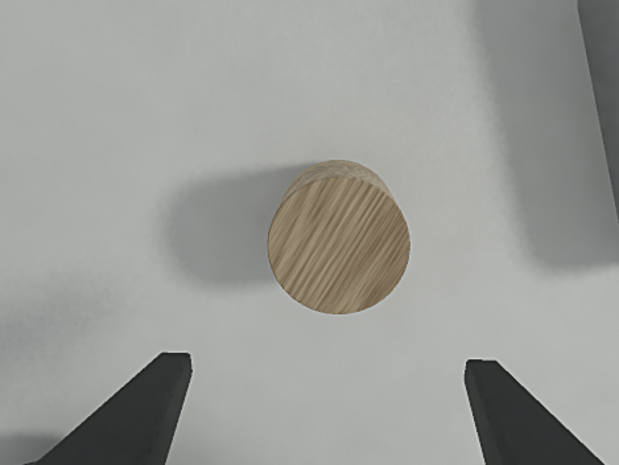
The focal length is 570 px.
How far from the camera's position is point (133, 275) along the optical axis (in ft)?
0.88

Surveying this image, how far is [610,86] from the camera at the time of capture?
22.2 centimetres

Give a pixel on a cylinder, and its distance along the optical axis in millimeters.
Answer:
[338, 238], 205 millimeters

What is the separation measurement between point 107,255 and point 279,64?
0.384 ft

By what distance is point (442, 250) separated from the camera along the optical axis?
258 millimetres

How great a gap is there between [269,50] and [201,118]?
0.135 feet

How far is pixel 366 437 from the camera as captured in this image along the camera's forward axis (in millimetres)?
282

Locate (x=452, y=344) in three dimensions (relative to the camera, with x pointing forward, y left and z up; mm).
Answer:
(269, -68, -53)

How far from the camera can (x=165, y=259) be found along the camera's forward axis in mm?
264

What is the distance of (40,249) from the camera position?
266 mm

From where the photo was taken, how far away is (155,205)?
258mm

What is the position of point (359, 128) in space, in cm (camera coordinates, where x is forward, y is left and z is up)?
(24.6, -2.2, 4.5)

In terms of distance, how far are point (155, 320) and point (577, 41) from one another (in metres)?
0.22

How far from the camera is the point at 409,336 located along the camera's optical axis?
268 millimetres
